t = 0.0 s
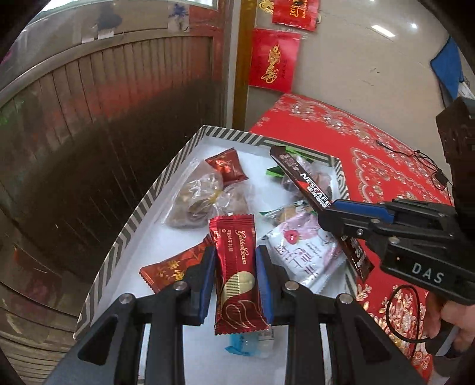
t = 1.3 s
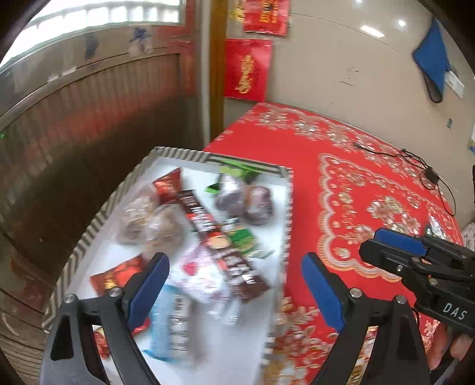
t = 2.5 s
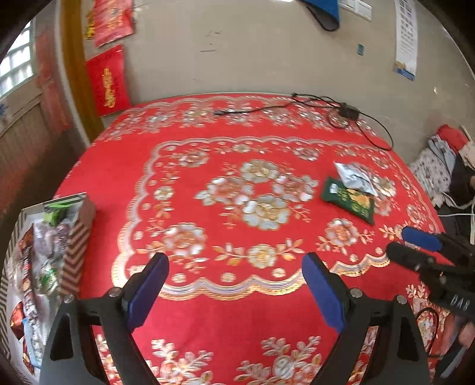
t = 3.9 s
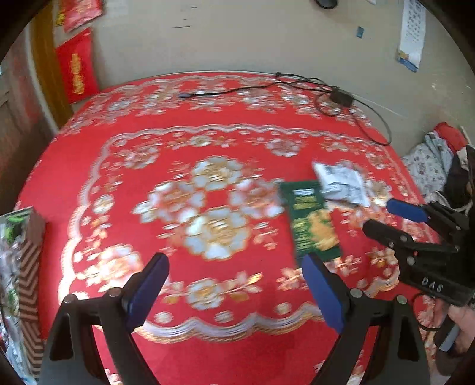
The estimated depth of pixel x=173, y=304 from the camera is 13 cm.
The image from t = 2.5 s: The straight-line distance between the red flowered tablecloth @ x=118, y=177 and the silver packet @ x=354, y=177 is 38 cm.
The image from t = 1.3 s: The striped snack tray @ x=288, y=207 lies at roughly 20 cm from the camera.
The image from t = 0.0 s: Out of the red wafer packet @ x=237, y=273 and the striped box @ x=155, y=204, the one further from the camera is the striped box.
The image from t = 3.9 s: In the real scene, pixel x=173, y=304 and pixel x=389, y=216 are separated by 30 cm, point to point.
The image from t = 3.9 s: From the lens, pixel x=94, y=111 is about 30 cm away.
